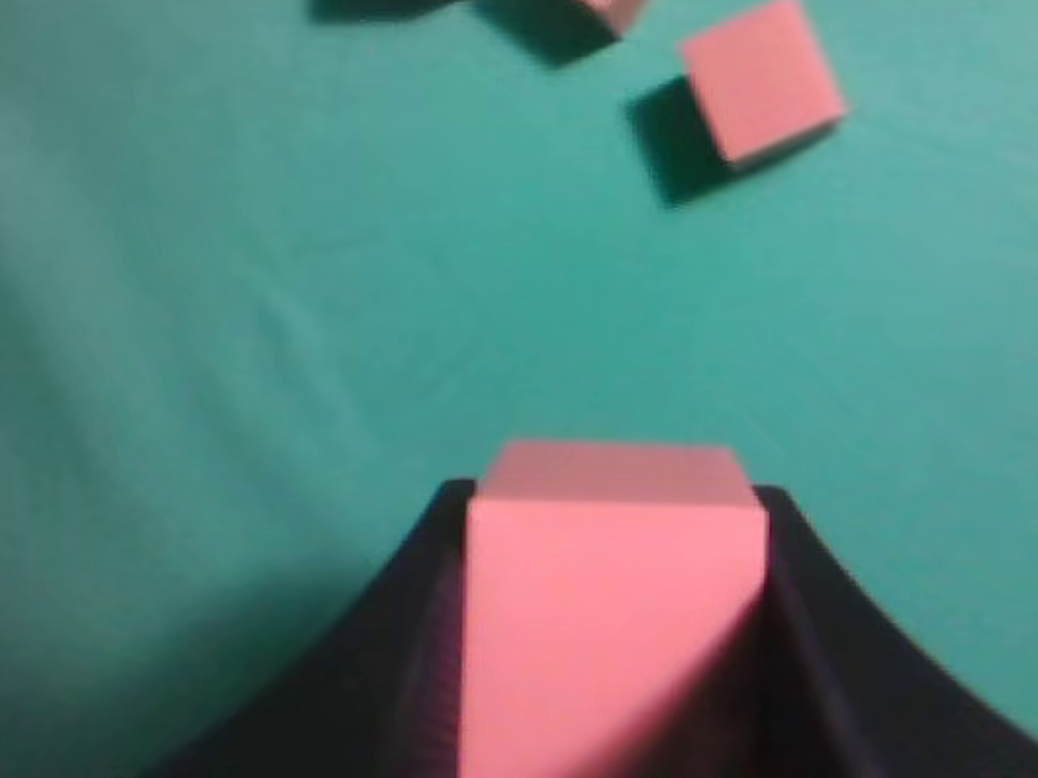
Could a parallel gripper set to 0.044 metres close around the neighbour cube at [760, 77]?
Yes

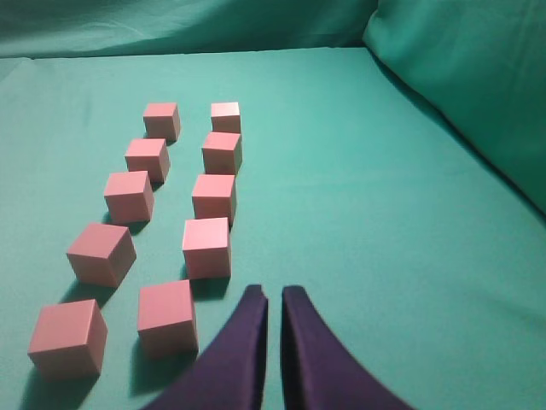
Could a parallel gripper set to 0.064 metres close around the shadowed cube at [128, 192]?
Yes

